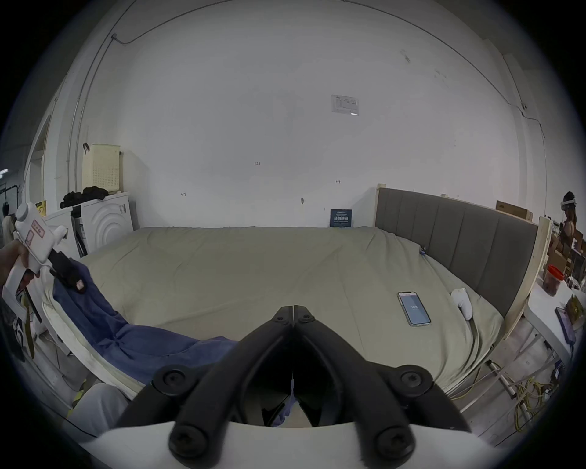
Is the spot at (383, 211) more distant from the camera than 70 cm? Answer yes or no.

Yes

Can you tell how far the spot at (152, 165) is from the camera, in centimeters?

114.5 cm

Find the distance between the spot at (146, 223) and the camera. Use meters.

1.297 m

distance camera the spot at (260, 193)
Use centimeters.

127.6 cm

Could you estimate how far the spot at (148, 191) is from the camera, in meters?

1.210 m

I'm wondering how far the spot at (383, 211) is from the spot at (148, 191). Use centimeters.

200.8 cm

